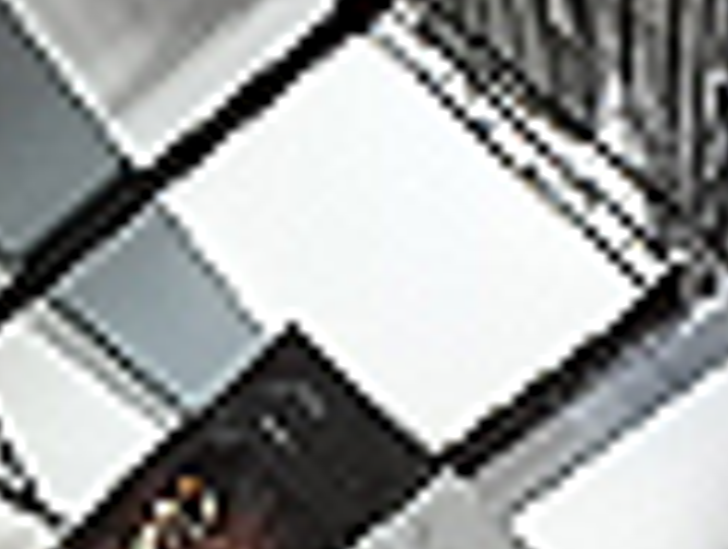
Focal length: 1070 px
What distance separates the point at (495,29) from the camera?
It's roughly 69.0 cm from the lens.
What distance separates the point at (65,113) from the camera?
It's roughly 74.6 cm from the lens.
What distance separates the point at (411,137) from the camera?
It's roughly 109.4 cm from the lens.
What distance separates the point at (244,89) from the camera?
It's roughly 82.0 cm from the lens.
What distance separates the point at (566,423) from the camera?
It's roughly 65.6 cm from the lens.
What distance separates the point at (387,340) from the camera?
It's roughly 135.4 cm from the lens.
